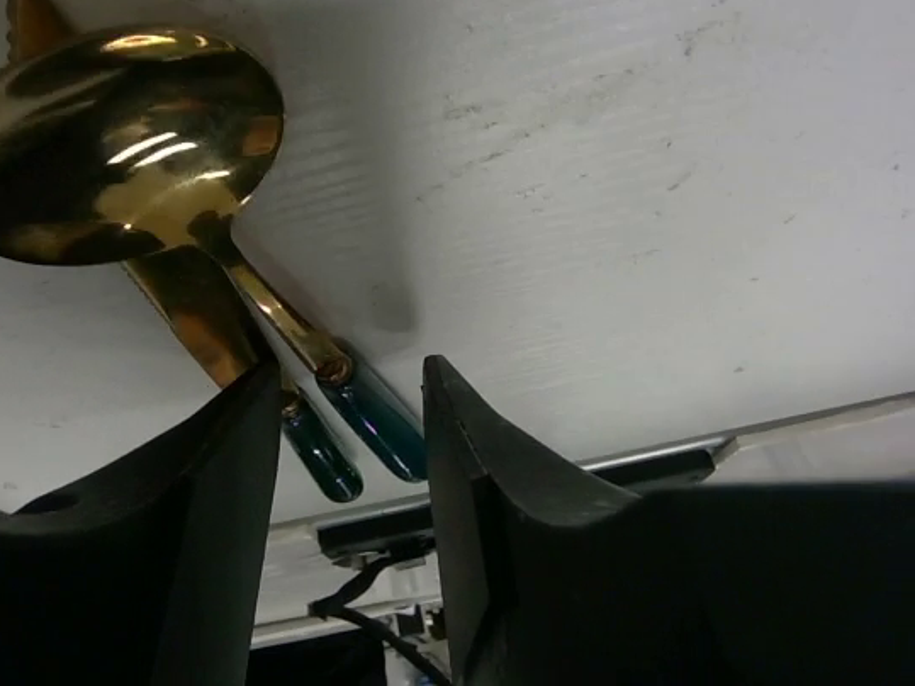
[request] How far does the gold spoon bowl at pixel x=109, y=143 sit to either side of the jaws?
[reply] 0.027 m to the left
